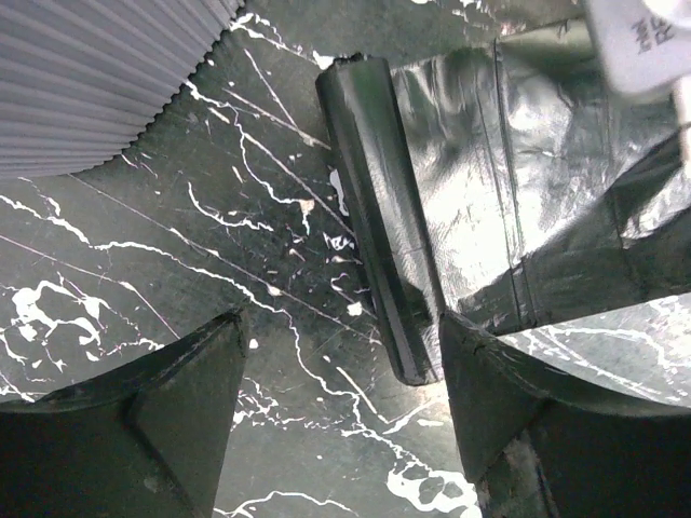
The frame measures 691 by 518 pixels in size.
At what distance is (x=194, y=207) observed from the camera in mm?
179

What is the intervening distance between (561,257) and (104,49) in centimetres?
18.1

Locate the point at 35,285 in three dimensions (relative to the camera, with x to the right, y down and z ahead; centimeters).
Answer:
(-14.0, 1.0, 18.7)

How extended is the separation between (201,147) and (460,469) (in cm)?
18.8

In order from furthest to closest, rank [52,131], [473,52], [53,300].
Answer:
[53,300] → [473,52] → [52,131]

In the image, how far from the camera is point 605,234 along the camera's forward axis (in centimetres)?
17.5

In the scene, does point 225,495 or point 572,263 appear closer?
point 572,263

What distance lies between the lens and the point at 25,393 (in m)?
0.197

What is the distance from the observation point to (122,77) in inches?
5.24

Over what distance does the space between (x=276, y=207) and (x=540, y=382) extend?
0.128 m

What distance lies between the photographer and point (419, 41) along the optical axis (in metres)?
0.164

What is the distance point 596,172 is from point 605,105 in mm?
26

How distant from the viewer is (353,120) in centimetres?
14.7

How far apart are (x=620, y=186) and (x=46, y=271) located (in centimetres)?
24.8

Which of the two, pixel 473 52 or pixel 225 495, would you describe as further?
pixel 225 495

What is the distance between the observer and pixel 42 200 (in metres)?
0.180

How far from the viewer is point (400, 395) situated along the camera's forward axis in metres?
0.193

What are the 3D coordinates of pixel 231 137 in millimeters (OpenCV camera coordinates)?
(-48, -52, 173)

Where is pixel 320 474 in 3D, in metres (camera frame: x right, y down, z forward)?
(-0.013, 0.102, 0.201)

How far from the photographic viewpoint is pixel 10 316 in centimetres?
19.0

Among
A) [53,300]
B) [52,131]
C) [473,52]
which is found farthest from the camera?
[53,300]

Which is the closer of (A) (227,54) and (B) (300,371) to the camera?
(A) (227,54)

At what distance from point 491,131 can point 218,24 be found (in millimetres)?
114
